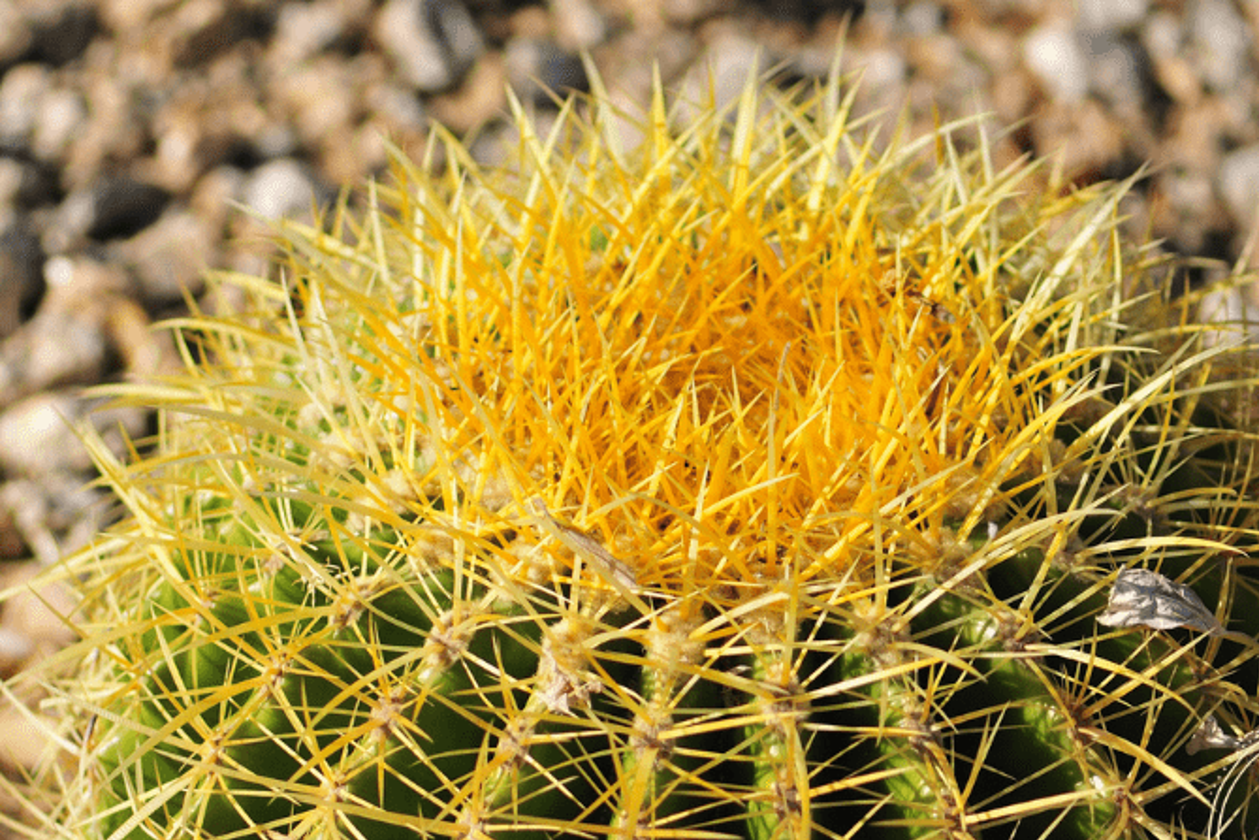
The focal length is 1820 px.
The estimated depth of the gray stone near <104, 211> from the camera is 39.8 cm.
